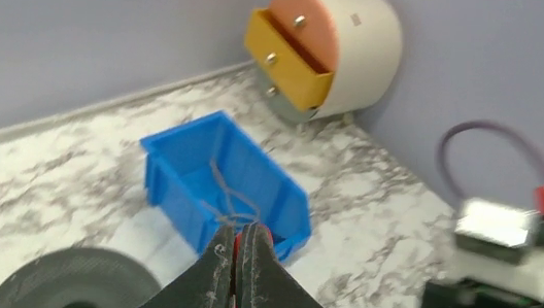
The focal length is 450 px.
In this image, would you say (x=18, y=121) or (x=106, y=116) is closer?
(x=18, y=121)

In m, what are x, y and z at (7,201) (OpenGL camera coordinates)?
(-0.384, -0.069, -0.635)

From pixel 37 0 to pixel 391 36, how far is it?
58.2cm

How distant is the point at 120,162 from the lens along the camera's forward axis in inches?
29.09

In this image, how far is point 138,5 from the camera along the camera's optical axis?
2.477ft

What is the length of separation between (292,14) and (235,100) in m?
0.21

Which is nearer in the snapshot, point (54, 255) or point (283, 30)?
point (54, 255)

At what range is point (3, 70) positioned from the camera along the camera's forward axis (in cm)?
66.7

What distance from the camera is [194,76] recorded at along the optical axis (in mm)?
953

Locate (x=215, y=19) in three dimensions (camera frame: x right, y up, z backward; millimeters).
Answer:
(-112, 266, -897)

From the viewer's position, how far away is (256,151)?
681 millimetres

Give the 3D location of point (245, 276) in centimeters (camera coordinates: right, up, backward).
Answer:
(-0.6, -2.7, -9.6)

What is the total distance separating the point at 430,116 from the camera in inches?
34.96

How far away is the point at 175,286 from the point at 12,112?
753 mm

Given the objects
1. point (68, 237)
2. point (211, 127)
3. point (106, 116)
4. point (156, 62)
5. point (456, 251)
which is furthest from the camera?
point (156, 62)

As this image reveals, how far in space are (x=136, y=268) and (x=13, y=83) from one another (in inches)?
14.80

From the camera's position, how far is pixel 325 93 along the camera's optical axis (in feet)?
2.60

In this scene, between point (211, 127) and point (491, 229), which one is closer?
point (491, 229)

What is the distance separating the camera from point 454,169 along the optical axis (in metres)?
0.89

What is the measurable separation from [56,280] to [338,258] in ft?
1.36

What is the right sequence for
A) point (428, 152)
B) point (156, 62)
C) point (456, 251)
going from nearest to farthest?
point (456, 251), point (156, 62), point (428, 152)

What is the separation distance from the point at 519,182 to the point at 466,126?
13.8 cm

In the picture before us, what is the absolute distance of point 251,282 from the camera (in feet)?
0.30
